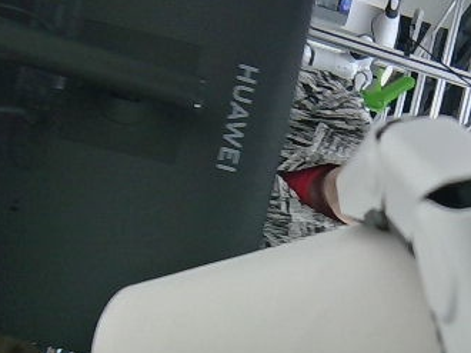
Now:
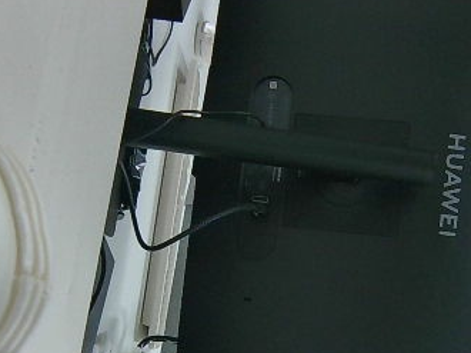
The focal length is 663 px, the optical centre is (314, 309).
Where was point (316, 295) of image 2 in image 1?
[85, 213]
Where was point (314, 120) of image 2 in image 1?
[103, 29]
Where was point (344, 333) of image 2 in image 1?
[110, 257]
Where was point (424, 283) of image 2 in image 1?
[196, 215]
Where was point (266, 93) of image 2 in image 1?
out of view
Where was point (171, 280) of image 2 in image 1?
out of view
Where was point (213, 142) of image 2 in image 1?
out of view
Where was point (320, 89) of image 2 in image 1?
out of view
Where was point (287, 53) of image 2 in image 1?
out of view
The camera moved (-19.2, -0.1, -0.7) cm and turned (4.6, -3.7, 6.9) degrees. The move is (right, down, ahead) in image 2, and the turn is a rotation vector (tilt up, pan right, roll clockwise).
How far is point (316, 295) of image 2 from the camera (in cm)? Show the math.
Match in image 1: (85, 213)
Lens distortion: small
With the camera's turn undone = (85, 213) rotated by (-4.6, 3.7, -6.9) degrees = (127, 293)
Shift in x = 127 − 316 = -189 px
Pixels from centre = 127 − 314 = -187 px
Depth = (focal length × move right − pixels from centre × move ahead) ÷ shift = (663 × (-19.2) − (-187) × (-0.7)) ÷ (-189) = (-12729.6 − 130.9) ÷ (-189) = -12860.5 ÷ (-189) = 68.0 cm
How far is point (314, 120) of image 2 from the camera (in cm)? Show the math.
Match in image 1: (103, 29)
Lens distortion: small
With the camera's turn undone = (103, 29) rotated by (-4.6, 3.7, -6.9) degrees = (127, 118)
Shift in x = 127 − 314 = -187 px
Pixels from centre = 127 − 314 = -187 px
Depth = (focal length × move right − pixels from centre × move ahead) ÷ shift = (663 × (-19.2) − (-187) × (-0.7)) ÷ (-187) = (-12729.6 − 130.9) ÷ (-187) = -12860.5 ÷ (-187) = 68.8 cm
